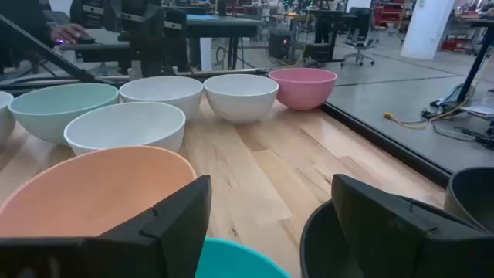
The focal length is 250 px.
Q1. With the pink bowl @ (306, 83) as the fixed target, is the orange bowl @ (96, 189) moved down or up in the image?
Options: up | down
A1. up

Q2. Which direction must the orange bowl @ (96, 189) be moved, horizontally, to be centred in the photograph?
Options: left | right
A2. right

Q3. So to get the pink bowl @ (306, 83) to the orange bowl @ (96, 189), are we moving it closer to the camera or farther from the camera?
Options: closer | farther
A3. closer

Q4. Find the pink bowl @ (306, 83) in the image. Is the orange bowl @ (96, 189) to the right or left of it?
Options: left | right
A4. left

